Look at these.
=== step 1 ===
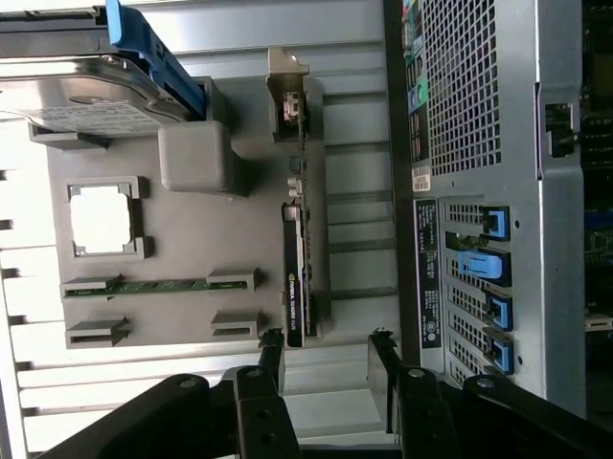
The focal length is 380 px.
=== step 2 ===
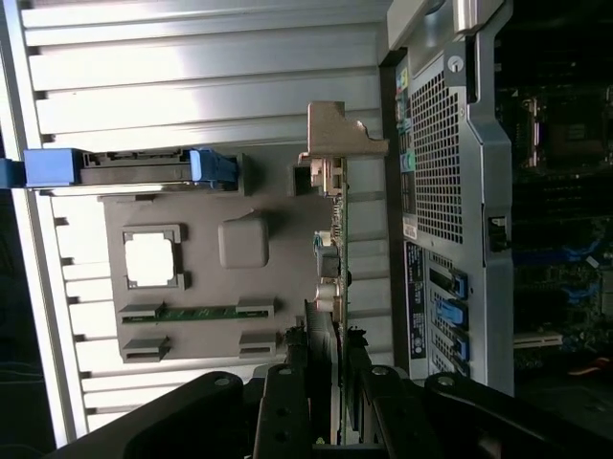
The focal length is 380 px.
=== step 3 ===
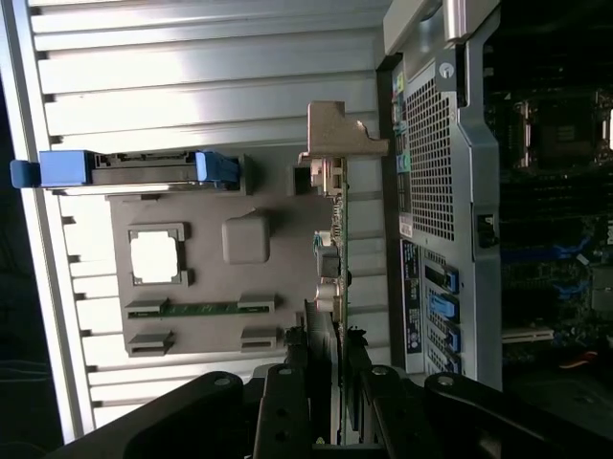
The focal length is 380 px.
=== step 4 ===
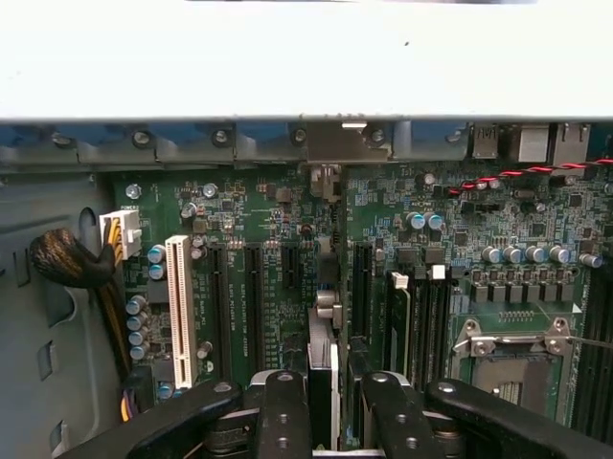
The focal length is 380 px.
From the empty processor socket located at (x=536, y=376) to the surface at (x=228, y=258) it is 202 mm.
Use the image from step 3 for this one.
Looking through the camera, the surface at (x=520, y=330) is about 375 mm away.
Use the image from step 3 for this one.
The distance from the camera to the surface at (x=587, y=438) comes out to 75 mm.
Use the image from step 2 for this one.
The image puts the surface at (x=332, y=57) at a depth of 352 mm.
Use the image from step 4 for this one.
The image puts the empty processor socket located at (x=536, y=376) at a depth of 231 mm.
